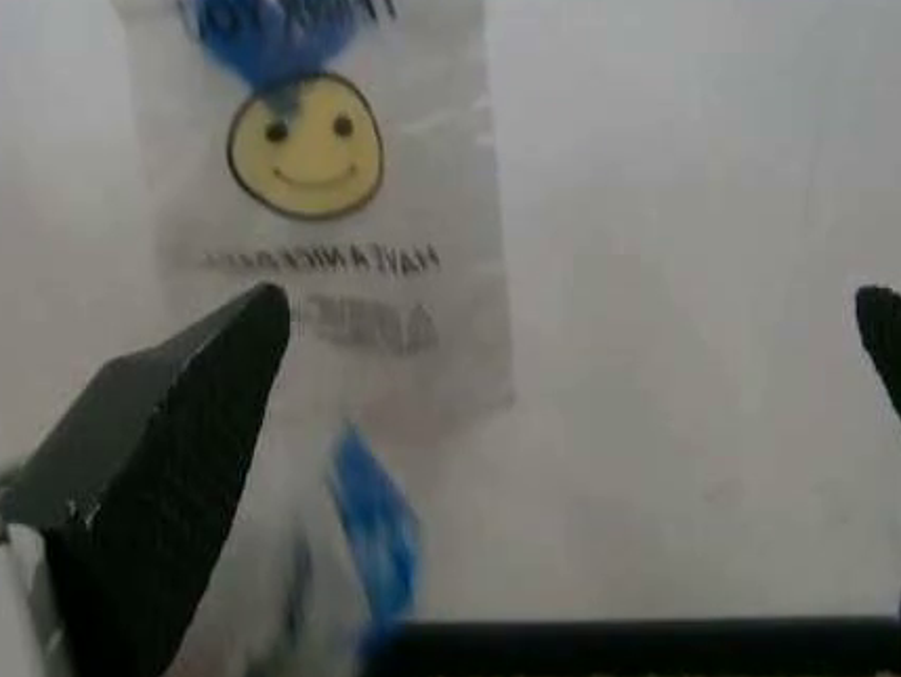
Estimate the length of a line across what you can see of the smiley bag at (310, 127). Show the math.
True span ≈ 28.2 cm
Edges: (140, 142), (490, 113)
Span in pixels = √((490 - 140)² + (142 - 113)²) = 351 px
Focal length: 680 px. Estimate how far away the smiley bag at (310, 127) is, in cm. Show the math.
Distance = focal length · true span / span in pixels = 680 · 28.2 / 351 = 54.6 cm
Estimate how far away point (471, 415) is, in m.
0.600
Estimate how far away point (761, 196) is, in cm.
53.6
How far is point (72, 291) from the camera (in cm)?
58.7
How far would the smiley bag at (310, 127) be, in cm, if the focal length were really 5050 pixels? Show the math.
Distance = focal length · true span / span in pixels = 5050 · 28.2 / 351 = 405.7 cm
